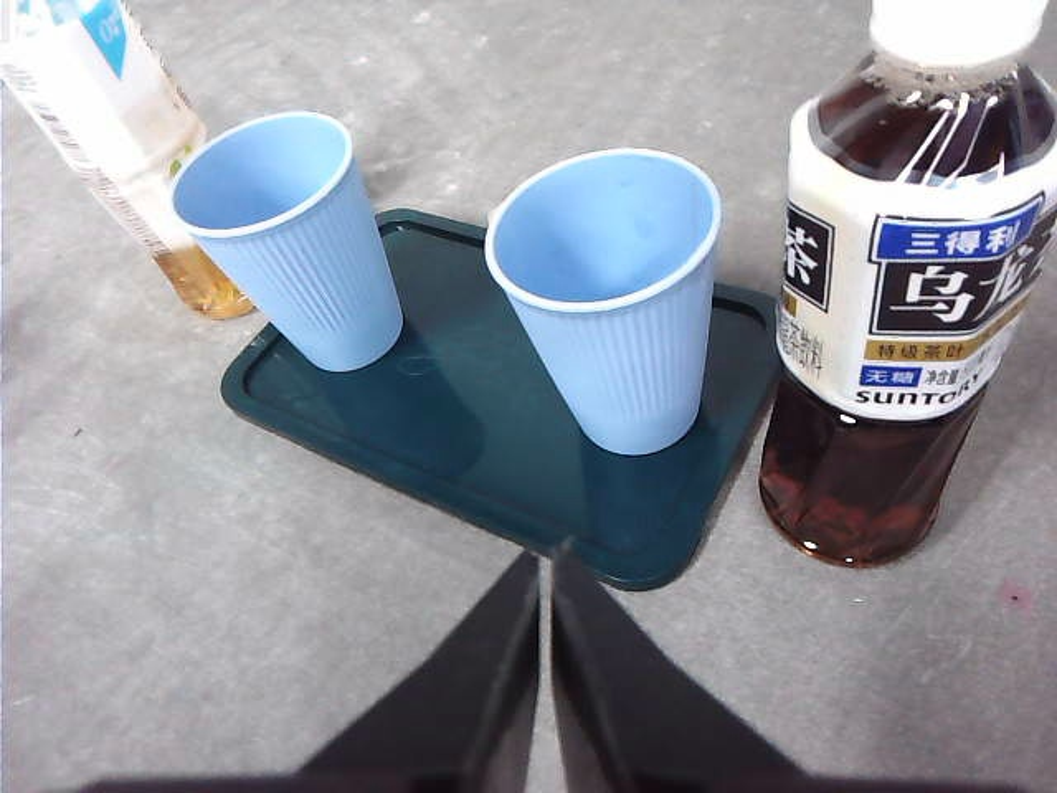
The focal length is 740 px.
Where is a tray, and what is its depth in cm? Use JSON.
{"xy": [456, 420], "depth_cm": 35.9}
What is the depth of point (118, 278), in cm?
49.0
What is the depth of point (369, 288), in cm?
35.7
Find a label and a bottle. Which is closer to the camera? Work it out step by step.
Label: pixel (909, 281), depth ≈ 16.7 cm
Bottle: pixel (78, 65), depth ≈ 33.2 cm
Compare the depths: 16.7 < 33.2
Answer: label
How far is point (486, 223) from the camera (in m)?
0.447
